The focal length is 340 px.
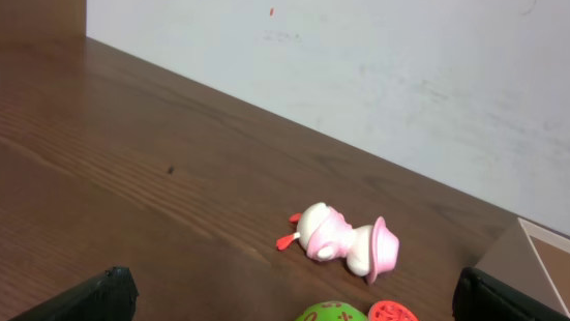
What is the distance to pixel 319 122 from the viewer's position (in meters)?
0.622

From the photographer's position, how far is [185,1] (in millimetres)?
592

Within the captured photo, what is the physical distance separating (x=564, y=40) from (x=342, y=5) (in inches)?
12.62

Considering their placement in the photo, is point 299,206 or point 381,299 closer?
point 381,299

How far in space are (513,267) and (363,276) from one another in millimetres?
142

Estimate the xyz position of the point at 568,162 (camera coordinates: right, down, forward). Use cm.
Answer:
(46.4, 0.3, 53.8)

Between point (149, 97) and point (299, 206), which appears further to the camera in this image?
point (149, 97)

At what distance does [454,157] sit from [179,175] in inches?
18.19

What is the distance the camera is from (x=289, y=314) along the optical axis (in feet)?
0.942

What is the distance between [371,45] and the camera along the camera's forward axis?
1.776 feet

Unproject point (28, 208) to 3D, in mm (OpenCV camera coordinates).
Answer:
(-227, 43, 296)

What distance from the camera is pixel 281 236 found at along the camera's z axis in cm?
36.5

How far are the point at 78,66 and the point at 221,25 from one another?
9.68 inches

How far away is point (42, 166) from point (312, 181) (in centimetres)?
31.7

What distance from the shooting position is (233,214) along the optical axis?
0.370m

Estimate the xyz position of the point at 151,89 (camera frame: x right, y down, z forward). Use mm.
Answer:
(-221, -117, 561)

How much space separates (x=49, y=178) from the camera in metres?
0.332

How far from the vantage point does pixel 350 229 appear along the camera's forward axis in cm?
34.7

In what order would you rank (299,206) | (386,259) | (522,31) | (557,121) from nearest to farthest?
(386,259), (299,206), (522,31), (557,121)

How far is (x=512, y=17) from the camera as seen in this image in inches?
18.77

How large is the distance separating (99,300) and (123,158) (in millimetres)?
343

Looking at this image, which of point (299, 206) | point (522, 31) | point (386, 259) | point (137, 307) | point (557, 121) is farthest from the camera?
point (557, 121)

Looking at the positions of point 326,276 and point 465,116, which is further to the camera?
point 465,116
